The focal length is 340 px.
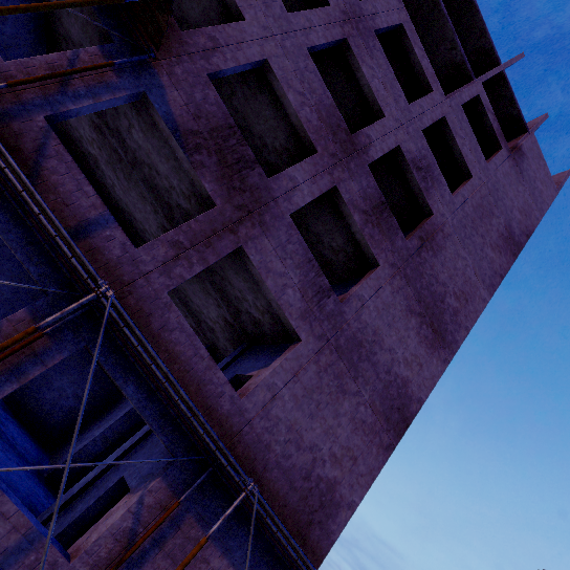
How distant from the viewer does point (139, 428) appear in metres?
13.3

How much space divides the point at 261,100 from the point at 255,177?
4.07m

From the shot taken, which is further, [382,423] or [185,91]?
[382,423]

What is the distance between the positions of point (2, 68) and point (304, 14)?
28.9 ft

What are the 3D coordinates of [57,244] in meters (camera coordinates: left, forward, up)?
(4.21, 6.07, 0.73)

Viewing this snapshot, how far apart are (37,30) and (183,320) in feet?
33.2

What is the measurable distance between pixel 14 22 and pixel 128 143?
13.3 feet

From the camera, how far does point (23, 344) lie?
5.31 m

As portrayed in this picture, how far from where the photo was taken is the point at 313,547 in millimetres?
7864

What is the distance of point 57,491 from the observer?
37.5 feet

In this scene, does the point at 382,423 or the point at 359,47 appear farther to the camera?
the point at 359,47

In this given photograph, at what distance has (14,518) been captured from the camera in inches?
198

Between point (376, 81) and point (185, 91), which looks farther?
point (376, 81)

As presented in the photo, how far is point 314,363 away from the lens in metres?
8.84

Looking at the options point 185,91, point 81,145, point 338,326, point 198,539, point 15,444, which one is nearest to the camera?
point 198,539

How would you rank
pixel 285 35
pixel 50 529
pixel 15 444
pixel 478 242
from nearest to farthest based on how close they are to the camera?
pixel 50 529, pixel 285 35, pixel 15 444, pixel 478 242

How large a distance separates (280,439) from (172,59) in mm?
9405

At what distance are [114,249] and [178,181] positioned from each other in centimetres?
374

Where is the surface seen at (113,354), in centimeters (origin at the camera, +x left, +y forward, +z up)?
(329, 625, -135)

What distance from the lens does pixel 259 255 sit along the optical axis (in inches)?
334

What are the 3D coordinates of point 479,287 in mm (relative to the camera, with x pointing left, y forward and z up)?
(-7984, 14140, -149)

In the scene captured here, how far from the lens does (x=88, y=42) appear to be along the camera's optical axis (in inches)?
350
